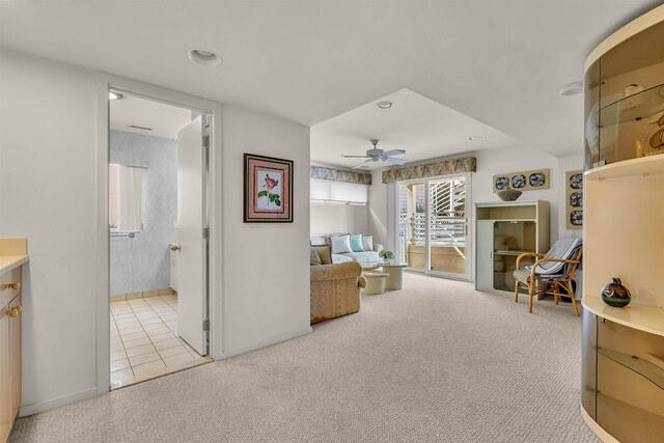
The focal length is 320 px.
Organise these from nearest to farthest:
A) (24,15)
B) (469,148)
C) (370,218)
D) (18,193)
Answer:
(24,15), (18,193), (469,148), (370,218)

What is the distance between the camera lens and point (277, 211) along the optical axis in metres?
2.95

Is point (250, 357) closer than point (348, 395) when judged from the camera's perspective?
No

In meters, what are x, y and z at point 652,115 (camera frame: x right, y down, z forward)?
(1.57, -0.52, 1.56)

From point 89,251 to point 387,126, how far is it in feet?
11.7

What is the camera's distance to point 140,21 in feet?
5.13

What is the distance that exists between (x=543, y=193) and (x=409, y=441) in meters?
4.79

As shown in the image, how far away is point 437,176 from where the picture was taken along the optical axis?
6.45 meters

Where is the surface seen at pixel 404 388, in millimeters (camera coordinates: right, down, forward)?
(485, 1124, 2145)

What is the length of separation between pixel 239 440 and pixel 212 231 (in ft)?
4.88

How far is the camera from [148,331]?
3279 millimetres

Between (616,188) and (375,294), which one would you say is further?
(375,294)

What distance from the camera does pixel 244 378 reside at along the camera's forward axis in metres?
2.29

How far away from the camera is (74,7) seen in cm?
147

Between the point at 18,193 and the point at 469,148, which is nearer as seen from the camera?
the point at 18,193

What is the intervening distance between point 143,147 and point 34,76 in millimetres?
2863

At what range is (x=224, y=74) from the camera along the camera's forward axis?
2.12 meters

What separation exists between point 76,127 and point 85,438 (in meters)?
1.79

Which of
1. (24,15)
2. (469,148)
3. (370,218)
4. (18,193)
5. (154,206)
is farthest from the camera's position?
(370,218)

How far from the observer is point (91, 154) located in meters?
2.06

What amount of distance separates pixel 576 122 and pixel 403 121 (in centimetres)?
182

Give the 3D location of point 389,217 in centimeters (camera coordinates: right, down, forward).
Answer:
(133, -10, 735)
